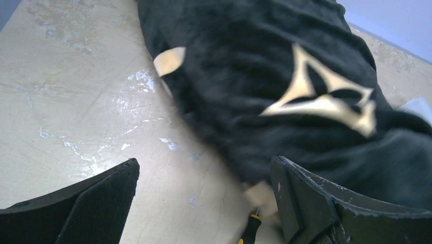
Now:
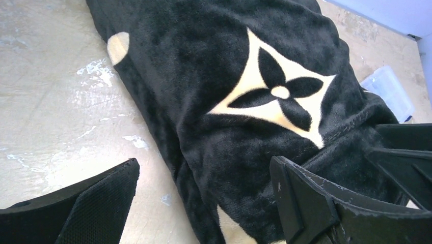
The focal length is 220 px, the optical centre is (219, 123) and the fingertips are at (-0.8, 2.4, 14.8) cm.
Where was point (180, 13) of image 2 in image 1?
[234, 31]
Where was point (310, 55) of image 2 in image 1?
[349, 69]
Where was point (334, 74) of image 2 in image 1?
[371, 88]
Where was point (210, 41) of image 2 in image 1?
[261, 54]
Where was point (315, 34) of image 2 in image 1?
[351, 53]
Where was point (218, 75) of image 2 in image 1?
[270, 83]
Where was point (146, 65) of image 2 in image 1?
[200, 75]
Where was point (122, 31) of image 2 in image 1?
[178, 46]
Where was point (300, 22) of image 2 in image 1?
[337, 42]
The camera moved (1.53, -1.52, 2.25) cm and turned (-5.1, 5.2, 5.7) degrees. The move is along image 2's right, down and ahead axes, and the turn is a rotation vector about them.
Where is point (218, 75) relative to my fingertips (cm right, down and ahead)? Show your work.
Same point in image 1: (270, 83)
Lens distortion: too large to triangulate
Estimated depth ≈ 24.0 cm
Right of the camera = (x - centre x) * depth / focal length = (218 - 219) * 24.0 / 220 = -0.1 cm
Down from the camera = (y - centre y) * depth / focal length = (75 - 123) * 24.0 / 220 = -5.2 cm
Offset = (right, down, depth) - fingertips = (-0.1, -5.2, 24.0) - (-0.8, 2.4, 14.8) = (0.7, -7.6, 9.2) cm
If I closed now, would that point be between the fingertips? no
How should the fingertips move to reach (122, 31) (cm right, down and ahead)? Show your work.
Same point in image 1: (178, 46)
Lens distortion: too large to triangulate
Estimated depth ≈ 27.7 cm
Right of the camera ≈ -12.4 cm
Down from the camera ≈ -11.9 cm
Offset = (right, down, depth) - fingertips = (-12.4, -11.9, 27.7) - (-0.8, 2.4, 14.8) = (-11.6, -14.3, 12.9) cm
If I closed now, would that point be between the fingertips? no
